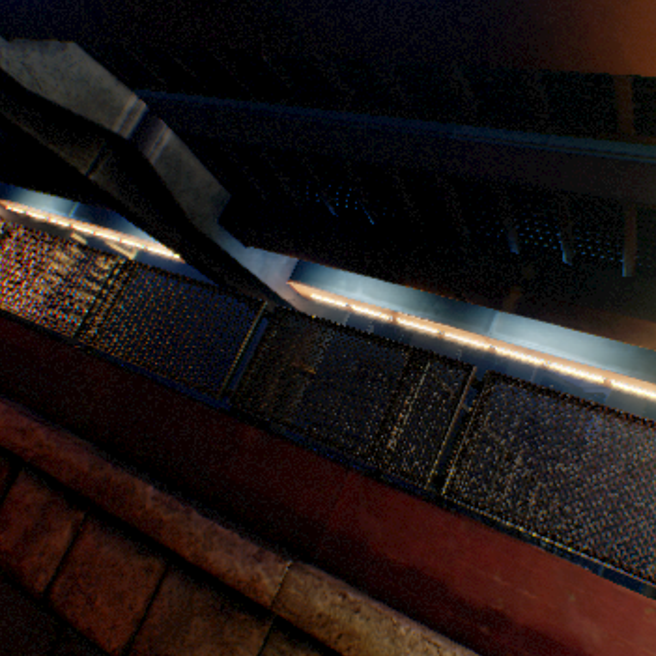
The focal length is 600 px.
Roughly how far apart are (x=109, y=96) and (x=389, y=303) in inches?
506

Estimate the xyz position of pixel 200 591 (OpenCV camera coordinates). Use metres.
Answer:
(-1.06, 2.31, 5.39)

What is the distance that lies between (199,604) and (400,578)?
1820mm

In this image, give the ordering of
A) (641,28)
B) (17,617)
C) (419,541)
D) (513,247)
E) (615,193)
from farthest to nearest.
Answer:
(513,247)
(615,193)
(641,28)
(17,617)
(419,541)

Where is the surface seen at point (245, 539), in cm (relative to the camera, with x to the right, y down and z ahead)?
(-66, 180, 519)

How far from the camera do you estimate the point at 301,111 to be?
19907 mm

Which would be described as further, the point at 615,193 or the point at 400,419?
the point at 615,193

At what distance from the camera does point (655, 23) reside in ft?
24.2

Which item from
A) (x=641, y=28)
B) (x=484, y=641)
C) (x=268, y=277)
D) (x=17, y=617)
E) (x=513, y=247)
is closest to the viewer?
(x=484, y=641)

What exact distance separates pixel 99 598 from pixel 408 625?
123 inches

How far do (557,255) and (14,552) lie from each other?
614 inches

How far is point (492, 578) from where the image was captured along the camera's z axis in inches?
176

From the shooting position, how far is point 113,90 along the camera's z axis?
2024 cm

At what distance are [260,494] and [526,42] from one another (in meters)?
7.52

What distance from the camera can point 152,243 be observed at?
35.2m

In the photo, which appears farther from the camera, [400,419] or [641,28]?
[641,28]

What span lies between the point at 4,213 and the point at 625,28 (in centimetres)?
4558

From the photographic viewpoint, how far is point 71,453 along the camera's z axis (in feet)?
21.4

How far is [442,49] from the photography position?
9791mm

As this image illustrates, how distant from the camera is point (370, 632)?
439 centimetres

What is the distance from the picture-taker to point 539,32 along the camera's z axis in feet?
27.8

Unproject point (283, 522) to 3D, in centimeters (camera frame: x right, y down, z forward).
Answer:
(-36, 177, 550)

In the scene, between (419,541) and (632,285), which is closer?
(419,541)
